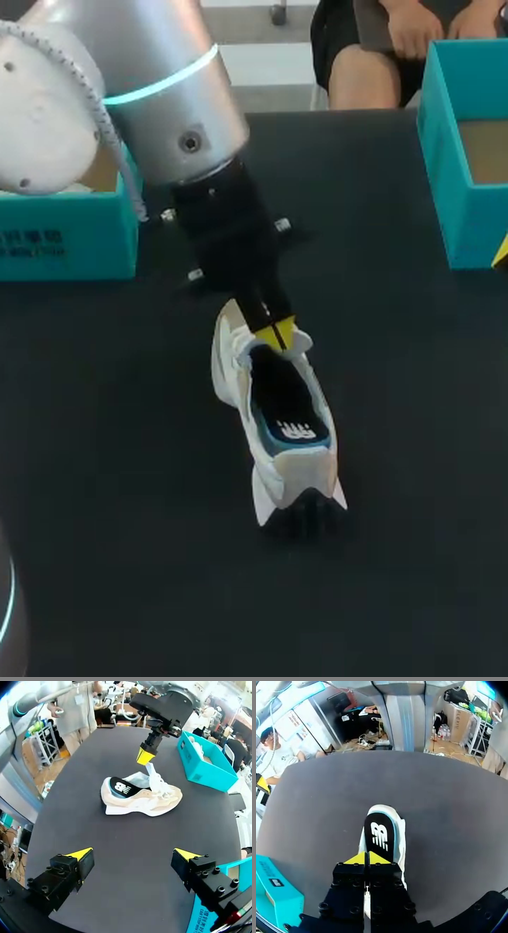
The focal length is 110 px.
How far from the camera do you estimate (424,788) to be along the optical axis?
1.075 feet

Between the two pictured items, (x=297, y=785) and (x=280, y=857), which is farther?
(x=297, y=785)

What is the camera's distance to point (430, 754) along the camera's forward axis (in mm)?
385

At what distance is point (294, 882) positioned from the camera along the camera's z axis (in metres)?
0.25

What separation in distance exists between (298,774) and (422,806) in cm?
67.2

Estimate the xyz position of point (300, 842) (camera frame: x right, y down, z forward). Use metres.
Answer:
(-0.302, 0.135, 0.322)

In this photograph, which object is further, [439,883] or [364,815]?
[364,815]

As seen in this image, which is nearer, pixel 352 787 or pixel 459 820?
pixel 459 820

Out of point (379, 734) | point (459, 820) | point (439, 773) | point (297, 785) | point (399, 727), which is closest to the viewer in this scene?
point (459, 820)

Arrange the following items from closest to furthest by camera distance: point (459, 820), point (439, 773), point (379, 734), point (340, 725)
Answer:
point (459, 820) < point (439, 773) < point (340, 725) < point (379, 734)

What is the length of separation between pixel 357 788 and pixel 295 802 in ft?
1.09

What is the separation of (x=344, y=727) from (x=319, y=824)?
2.00 meters

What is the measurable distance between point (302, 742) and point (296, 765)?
1495mm

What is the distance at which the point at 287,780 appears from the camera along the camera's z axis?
20.45 inches

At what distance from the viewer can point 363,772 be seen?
1.300ft

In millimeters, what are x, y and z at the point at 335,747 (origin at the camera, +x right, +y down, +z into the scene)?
(-816, -1111, 1724)

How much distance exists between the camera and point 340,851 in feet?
0.95

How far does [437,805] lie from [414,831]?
0.347 ft

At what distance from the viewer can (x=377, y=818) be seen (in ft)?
0.63

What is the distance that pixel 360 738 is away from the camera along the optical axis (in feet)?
5.54

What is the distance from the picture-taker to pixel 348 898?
0.157 feet

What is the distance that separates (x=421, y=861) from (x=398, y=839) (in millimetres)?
118

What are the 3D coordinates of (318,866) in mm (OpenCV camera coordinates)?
(-200, 192, 277)
